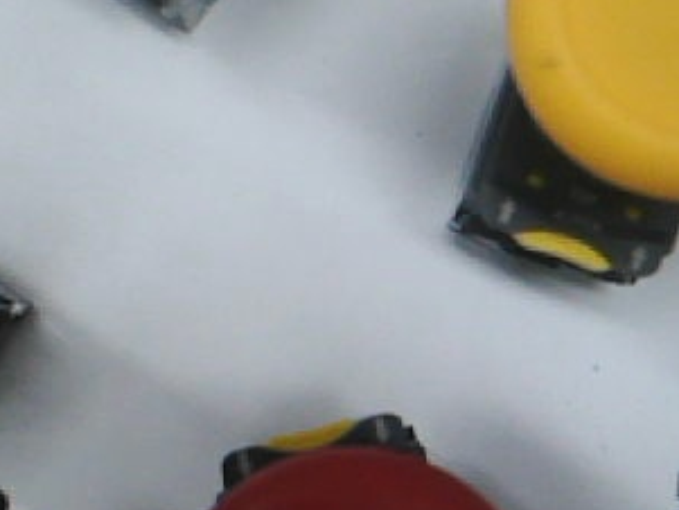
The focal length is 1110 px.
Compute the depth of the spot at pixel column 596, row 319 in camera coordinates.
185 mm
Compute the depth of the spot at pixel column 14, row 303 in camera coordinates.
174 mm
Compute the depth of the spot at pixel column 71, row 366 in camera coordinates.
183 mm
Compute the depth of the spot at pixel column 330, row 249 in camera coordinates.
186 mm
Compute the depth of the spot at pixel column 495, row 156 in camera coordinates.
149 mm
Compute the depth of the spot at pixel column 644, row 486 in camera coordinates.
180 mm
